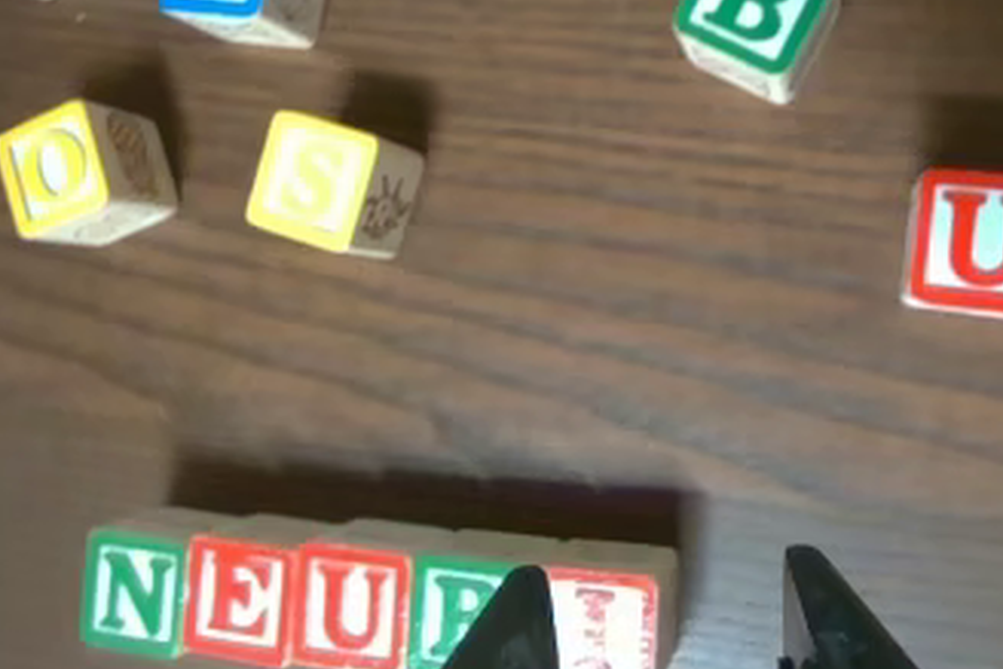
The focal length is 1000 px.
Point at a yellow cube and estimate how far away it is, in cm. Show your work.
Pixel: (87, 184)
Edge pixels: (65, 106), (107, 243)
Size in the image = √((107 − 65)² + (243 − 106)²) = 143 px
Physical size ≈ 4.0 cm
Distance from the camera = focal length × physical size / size in the image = 1000 × 4.0 / 143 = 28.0 cm
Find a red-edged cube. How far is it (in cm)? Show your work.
Pixel: (986, 224)
Edge pixels: (977, 312), (989, 175)
Size in the image = √((989 − 977)² + (312 − 175)²) = 138 px
Physical size ≈ 3.0 cm
Distance from the camera = focal length × physical size / size in the image = 1000 × 3.0 / 138 = 21.7 cm
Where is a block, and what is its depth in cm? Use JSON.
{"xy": [759, 1], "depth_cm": 22.8}
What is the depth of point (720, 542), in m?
0.254
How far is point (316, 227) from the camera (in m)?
0.248
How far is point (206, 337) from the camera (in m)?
0.286
